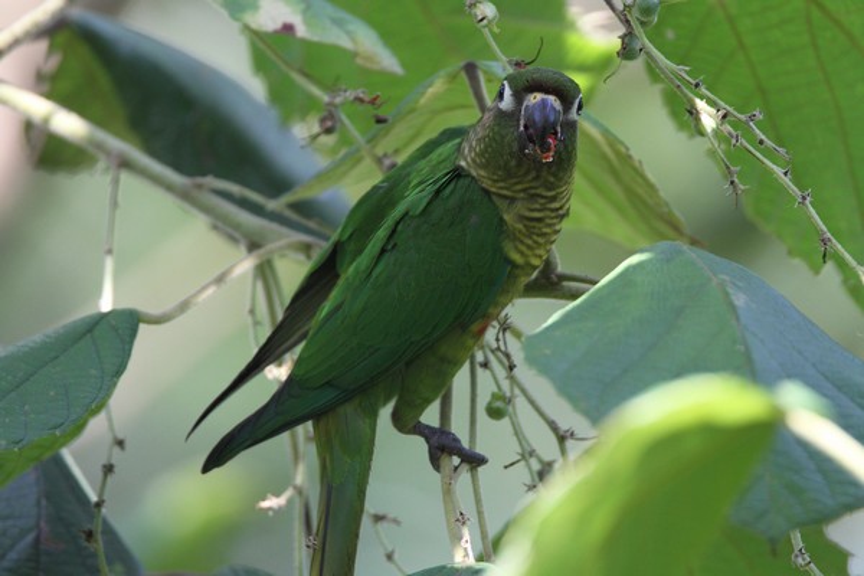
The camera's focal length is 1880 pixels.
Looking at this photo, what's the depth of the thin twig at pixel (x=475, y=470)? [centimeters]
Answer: 61.9 cm
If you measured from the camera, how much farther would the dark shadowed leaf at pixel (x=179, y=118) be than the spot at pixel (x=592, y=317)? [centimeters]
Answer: 34.8 cm
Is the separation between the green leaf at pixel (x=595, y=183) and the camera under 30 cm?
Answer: Nope
